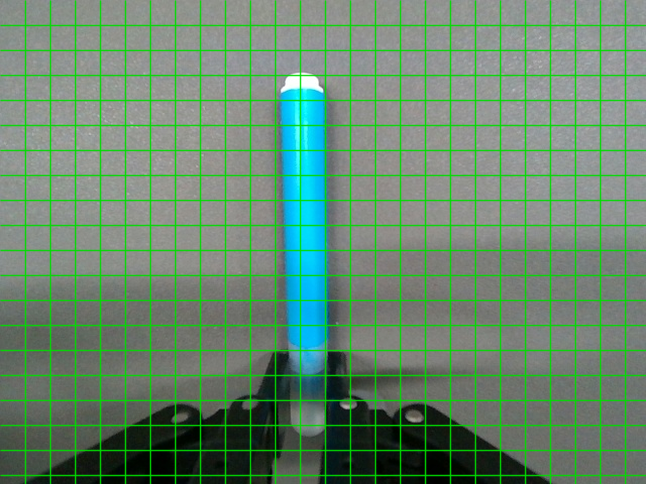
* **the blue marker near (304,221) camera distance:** 5.2 in
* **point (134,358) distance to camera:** 6.2 in
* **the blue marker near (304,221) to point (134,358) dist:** 3.6 in
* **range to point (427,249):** 5.9 in
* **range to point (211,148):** 5.8 in
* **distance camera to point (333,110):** 5.7 in
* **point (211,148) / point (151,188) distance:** 1.1 in
